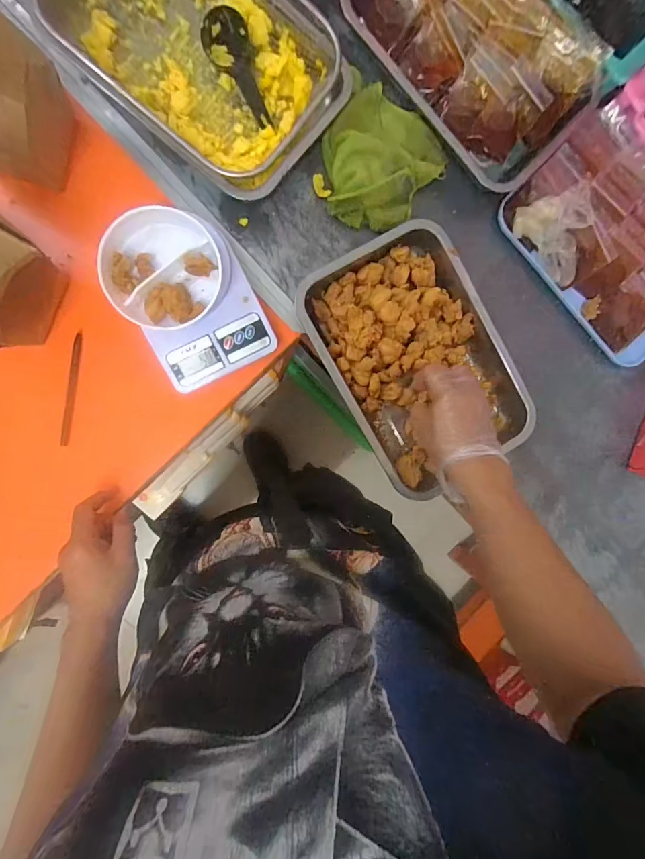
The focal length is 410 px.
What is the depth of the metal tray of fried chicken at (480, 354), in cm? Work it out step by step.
Edges: (381, 233), (505, 451)
Physical span ≈ 32.2 cm
Span in the image = √((505 - 381)² + (451 - 233)²) = 251 px
Distance = focal length × physical span / span in the image = 410 × 32.2 / 251 = 52.6 cm
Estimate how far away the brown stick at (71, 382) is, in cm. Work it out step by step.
Edges: (79, 331), (63, 446)
Physical span ≈ 14.2 cm
Span in the image = √((79 - 63)² + (446 - 331)²) = 116 px
Distance = focal length × physical span / span in the image = 410 × 14.2 / 116 = 50.2 cm
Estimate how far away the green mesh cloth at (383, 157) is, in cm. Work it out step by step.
Edges: (414, 112), (331, 216)
Physical span ≈ 16.3 cm
Span in the image = √((414 - 331)² + (216 - 112)²) = 133 px
Distance = focal length × physical span / span in the image = 410 × 16.3 / 133 = 50.2 cm
